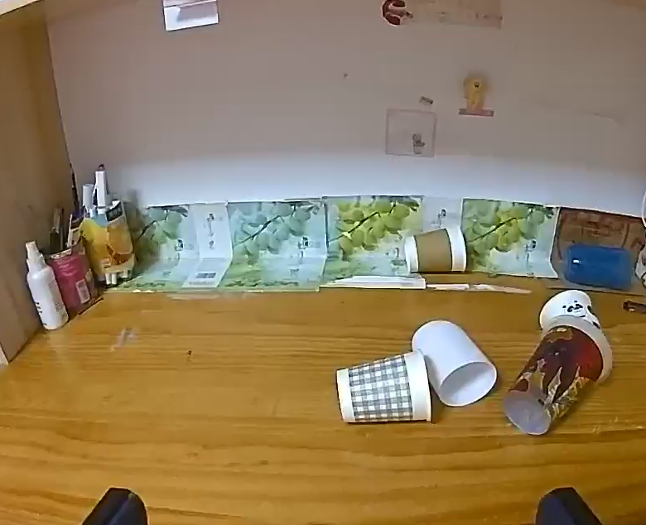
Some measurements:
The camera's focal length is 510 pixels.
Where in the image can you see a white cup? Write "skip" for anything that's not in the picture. <455, 363>
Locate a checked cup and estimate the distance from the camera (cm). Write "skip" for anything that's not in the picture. <386, 388>, 45.8cm
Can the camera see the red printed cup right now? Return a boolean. true
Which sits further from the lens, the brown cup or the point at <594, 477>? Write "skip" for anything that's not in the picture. the brown cup
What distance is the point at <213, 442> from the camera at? 47.4cm
